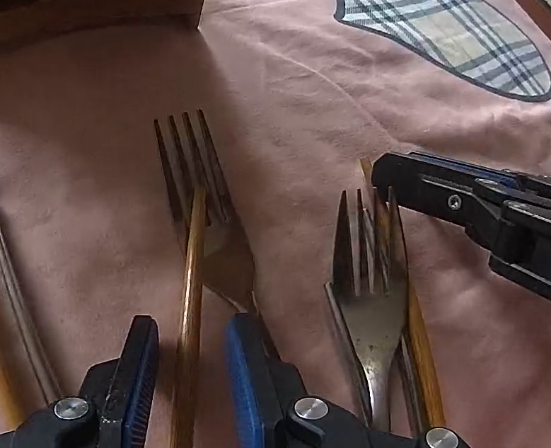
Estimate the camera's range to the fork near (225, 252).
A: 281 millimetres
B: 537 millimetres
C: 146 millimetres
C
Determine whether the wooden chopstick near (188, 318) is positioned at a distance of less than 60 millimetres from the camera.
A: No
B: Yes
A
depth from camera for the spot at (339, 325)
A: 52 millimetres
B: 73 millimetres
C: 146 millimetres
D: 104 millimetres
C
How far away does the spot at (262, 99) sit from the point where this was shot?
A: 313 millimetres
B: 108 millimetres
C: 184 millimetres
D: 63 millimetres
C
How far does the spot at (422, 17) lie from the point of view of this shot?
A: 262 millimetres
B: 398 millimetres
A
what's the real distance the spot at (171, 121) to the fork near (225, 252)
A: 109 millimetres
B: 56 millimetres
C: 209 millimetres
B
